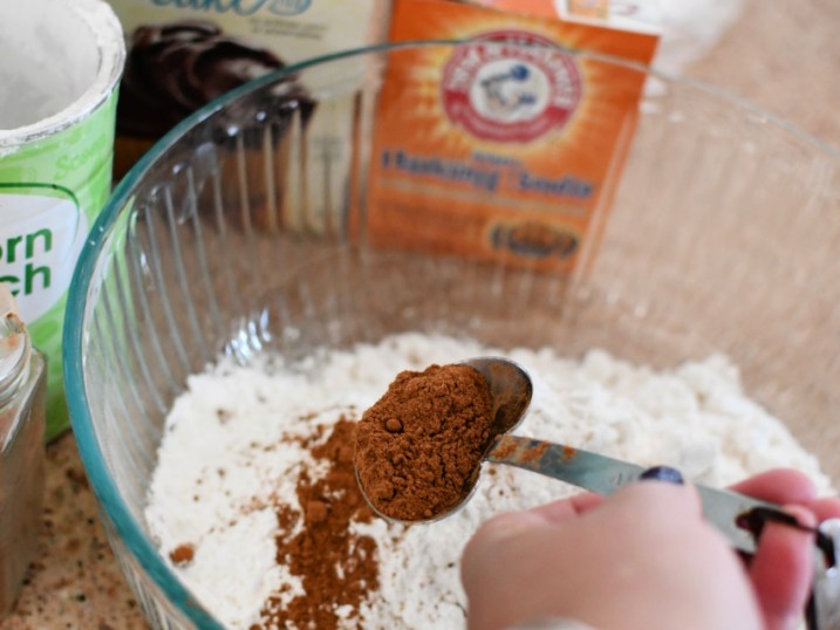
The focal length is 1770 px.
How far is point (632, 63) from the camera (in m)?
0.61
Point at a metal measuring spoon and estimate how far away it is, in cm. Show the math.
Position in the image: (579, 461)
Endpoints: (356, 476), (792, 519)
Size in the image = √((792 − 356)² + (519 − 476)²) = 438 px
Actual size ≈ 12.6 cm
Depth = focal length × actual size / size in the image = 1770 × 12.6 / 438 = 50.9 cm
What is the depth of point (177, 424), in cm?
58.1
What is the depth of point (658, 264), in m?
0.68
